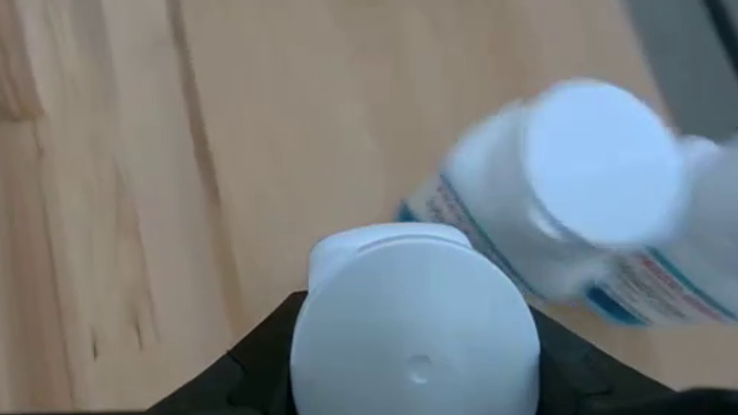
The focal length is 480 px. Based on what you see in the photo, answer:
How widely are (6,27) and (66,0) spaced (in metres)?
0.045

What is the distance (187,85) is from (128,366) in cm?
19.5

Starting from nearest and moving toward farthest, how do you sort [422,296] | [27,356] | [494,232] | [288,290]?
[422,296]
[494,232]
[288,290]
[27,356]

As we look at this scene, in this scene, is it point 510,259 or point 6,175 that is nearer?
point 510,259

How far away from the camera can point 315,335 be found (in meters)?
0.076

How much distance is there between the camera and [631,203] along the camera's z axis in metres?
0.112

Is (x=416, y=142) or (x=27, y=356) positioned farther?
(x=27, y=356)

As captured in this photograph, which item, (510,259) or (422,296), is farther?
(510,259)

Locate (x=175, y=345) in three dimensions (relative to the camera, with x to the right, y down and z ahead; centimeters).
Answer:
(-12.2, 8.6, 29.2)

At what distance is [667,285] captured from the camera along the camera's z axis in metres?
0.145

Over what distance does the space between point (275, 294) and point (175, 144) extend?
205mm

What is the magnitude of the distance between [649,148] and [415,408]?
3.36 inches

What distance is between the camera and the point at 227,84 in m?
0.189

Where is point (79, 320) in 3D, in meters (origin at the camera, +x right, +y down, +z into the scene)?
(-0.179, 0.070, 0.285)

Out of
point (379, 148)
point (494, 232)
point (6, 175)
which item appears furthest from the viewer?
point (6, 175)

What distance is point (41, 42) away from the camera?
13.11 inches

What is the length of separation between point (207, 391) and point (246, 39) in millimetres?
166

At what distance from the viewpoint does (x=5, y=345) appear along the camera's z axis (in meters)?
0.272

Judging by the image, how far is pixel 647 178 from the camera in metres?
0.115

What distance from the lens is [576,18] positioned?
0.761 ft

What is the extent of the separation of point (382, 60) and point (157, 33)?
8.99 inches

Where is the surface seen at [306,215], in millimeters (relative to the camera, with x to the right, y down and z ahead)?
(-24, 3, 180)

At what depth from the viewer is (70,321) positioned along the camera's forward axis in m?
0.284
